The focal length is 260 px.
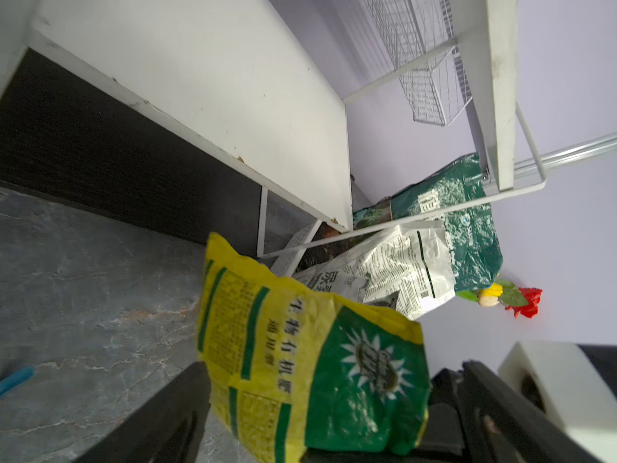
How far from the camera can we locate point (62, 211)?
25.3 centimetres

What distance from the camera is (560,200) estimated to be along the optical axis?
0.635 metres

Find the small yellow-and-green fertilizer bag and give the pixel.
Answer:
(310, 373)

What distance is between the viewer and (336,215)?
0.299 meters

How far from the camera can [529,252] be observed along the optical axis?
24.88 inches

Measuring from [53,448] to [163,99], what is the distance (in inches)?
10.34

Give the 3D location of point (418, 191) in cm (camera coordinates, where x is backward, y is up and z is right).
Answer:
(-39.3, 5.9, 17.5)

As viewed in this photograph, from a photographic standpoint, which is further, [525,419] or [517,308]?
[517,308]

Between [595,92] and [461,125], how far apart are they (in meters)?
0.278

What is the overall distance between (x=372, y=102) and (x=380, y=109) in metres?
0.029

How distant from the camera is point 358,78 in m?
0.557

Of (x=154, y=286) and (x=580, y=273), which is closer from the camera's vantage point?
(x=154, y=286)

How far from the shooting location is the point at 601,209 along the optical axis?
0.579 meters

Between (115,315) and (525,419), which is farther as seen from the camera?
(115,315)

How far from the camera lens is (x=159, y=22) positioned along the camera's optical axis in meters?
0.168

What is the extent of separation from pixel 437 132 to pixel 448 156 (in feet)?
0.319

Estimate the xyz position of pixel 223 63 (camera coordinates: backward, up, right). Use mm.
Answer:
(-205, 120, -64)

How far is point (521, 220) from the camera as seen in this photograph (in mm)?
670
